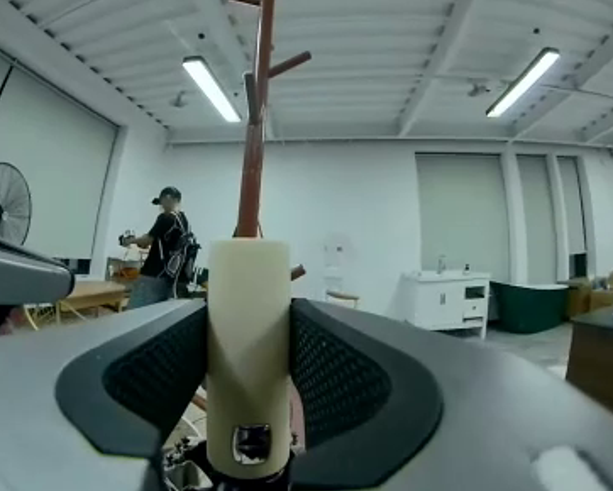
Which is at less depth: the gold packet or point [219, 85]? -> gold packet not found
